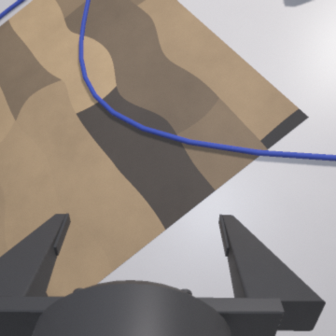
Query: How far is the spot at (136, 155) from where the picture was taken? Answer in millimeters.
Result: 272 mm
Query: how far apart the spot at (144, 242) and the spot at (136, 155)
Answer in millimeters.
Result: 74 mm
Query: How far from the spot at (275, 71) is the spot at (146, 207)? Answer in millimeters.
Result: 158 mm
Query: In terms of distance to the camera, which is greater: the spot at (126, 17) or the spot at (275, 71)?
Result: The spot at (126, 17)
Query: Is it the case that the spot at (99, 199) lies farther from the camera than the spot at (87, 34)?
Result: No
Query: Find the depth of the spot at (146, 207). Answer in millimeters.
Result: 256 mm
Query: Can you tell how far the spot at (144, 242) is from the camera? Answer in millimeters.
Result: 248 mm
